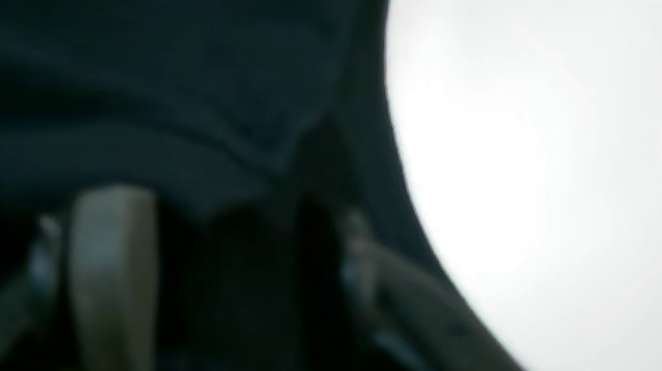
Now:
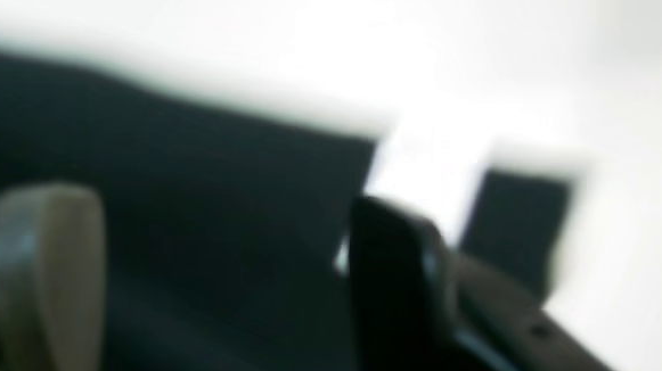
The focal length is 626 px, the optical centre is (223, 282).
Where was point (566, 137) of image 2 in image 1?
out of view
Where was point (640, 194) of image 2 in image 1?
out of view
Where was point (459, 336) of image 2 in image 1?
on the gripper
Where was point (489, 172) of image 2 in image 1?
out of view
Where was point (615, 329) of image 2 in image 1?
out of view
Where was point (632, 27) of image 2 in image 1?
out of view
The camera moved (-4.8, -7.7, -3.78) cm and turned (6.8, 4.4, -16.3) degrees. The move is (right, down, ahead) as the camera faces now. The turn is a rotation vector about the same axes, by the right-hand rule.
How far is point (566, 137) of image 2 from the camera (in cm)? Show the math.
In image 1: out of view, so can't triangulate
Depth by eye ≈ 24.1 cm
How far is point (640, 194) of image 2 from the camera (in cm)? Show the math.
In image 1: out of view, so can't triangulate
Depth by eye ≈ 24.6 cm
